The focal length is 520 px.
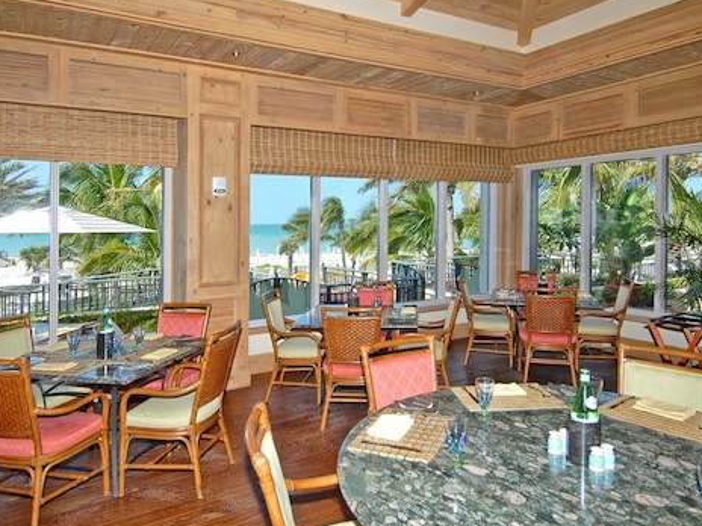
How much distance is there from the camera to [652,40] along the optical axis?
14.8 feet

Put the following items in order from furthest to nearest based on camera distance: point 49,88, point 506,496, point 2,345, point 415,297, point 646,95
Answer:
point 415,297 → point 646,95 → point 49,88 → point 2,345 → point 506,496

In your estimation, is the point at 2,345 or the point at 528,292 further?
the point at 528,292

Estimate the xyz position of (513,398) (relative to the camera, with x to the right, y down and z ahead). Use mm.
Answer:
(717, 595, 2306)

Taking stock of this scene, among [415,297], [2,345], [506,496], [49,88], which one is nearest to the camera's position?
[506,496]

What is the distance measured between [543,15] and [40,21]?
15.4 feet

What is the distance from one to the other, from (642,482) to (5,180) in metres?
5.20

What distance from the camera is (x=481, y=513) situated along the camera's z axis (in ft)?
4.68

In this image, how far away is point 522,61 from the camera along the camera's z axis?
5624 mm

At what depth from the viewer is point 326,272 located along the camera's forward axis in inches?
252

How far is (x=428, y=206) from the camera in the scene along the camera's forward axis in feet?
23.4

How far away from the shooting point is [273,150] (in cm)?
550

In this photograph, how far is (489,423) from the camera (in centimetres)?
204

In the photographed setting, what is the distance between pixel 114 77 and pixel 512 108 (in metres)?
4.87

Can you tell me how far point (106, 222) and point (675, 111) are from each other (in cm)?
579

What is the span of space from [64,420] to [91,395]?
0.74 feet

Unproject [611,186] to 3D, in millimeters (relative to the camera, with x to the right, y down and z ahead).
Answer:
(3209, -943, 6308)

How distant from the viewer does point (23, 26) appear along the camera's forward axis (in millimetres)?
3965

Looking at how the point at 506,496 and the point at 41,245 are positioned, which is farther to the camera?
the point at 41,245

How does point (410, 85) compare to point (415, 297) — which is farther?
point (415, 297)

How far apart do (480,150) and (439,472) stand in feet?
19.2

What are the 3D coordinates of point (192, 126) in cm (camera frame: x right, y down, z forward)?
(-151, -131, 492)

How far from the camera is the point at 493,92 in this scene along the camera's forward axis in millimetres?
5969
